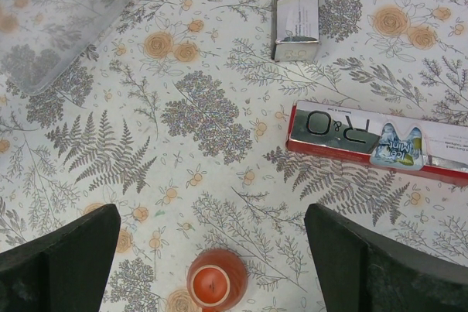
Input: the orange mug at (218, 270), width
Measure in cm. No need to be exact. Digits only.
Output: 6
